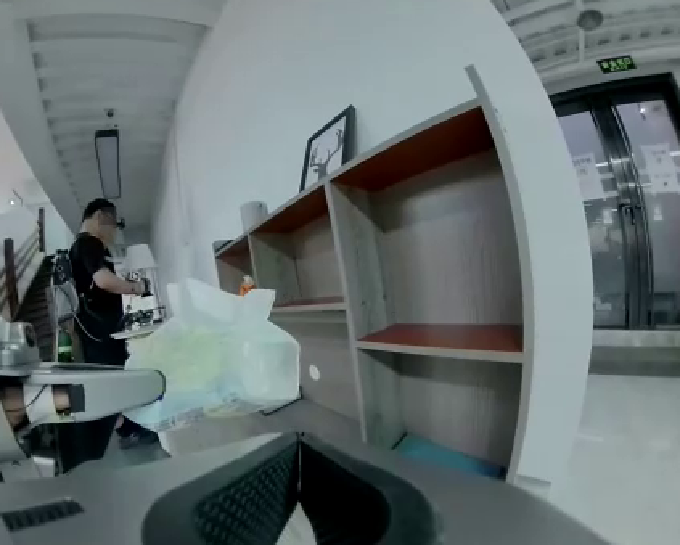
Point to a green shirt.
I can't tell, because I don't see any green shirt.
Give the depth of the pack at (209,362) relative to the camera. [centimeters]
Approx. 16.0 cm
